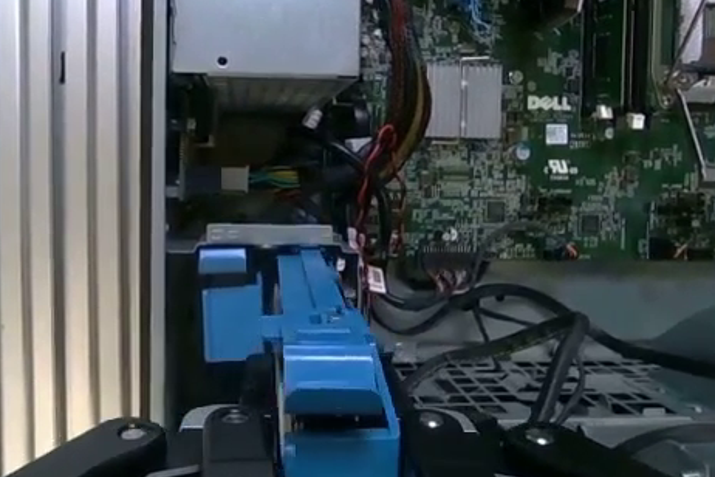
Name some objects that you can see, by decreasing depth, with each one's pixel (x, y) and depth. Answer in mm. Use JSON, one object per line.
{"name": "black cable", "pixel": [441, 310], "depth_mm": 359}
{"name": "black cable", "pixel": [485, 247], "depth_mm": 350}
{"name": "black cable", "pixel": [417, 301], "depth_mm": 348}

